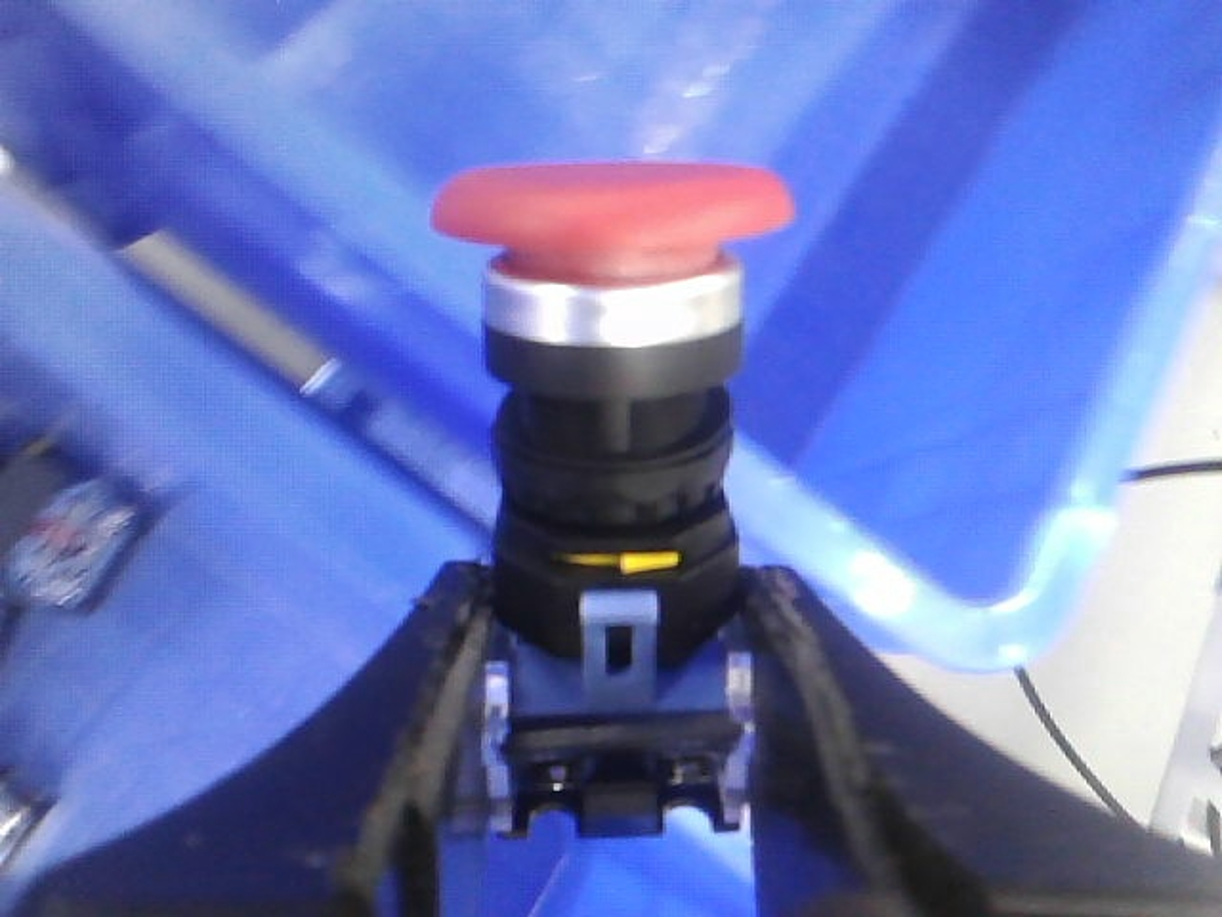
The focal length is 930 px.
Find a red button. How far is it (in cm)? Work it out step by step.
Pixel: (575, 220)
Opposite edges: (432, 223), (787, 223)
Size in pixels = 787 - 432 = 355 px
Real size: about 3.8 cm
Depth = focal length * real size / size in pixels = 930 * 3.8 / 355 = 10.0 cm
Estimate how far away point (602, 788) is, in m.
0.109
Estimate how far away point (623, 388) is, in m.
0.097
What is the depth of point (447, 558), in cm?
17.5
